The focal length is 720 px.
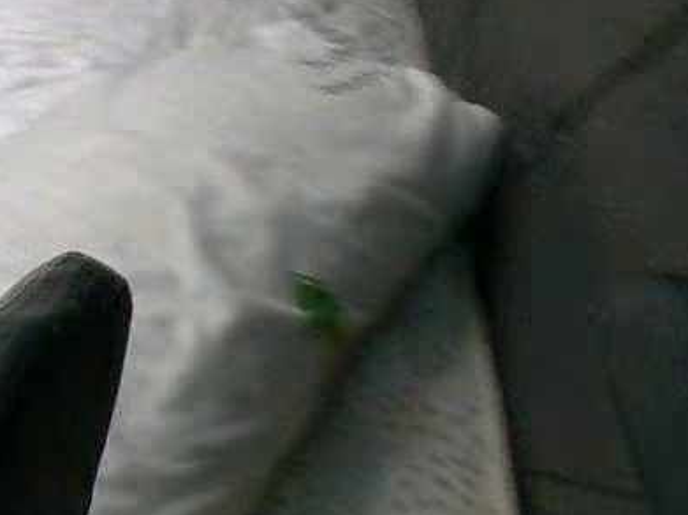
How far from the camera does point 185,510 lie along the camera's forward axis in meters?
0.324

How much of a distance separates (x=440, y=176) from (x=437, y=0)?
45.9 centimetres

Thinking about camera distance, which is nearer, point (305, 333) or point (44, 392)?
point (44, 392)

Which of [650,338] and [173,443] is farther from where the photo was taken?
[173,443]

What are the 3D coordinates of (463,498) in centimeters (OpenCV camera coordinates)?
(7.6, 15.4, 46.4)

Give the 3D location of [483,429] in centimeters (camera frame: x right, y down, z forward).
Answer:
(9.6, 12.0, 50.7)

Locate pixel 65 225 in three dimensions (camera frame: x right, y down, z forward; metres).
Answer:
(-0.152, -0.017, 0.386)

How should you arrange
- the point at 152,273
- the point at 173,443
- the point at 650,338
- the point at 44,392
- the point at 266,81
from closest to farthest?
the point at 44,392, the point at 650,338, the point at 173,443, the point at 152,273, the point at 266,81

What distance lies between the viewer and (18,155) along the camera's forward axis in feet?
1.493

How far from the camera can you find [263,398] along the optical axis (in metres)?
0.374

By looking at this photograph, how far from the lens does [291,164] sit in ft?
1.526

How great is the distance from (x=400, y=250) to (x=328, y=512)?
179 mm

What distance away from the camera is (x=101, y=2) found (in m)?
0.997

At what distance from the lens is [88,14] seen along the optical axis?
3.163 feet

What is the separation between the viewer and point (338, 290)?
1.442 feet

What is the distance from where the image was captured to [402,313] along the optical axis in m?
0.581

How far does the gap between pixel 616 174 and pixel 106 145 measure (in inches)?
11.89

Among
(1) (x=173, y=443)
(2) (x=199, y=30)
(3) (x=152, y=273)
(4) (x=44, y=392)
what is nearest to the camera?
(4) (x=44, y=392)

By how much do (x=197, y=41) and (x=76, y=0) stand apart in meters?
0.208

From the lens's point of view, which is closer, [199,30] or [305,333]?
[305,333]

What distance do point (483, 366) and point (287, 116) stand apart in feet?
0.776

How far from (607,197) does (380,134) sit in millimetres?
183

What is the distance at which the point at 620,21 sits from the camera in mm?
402
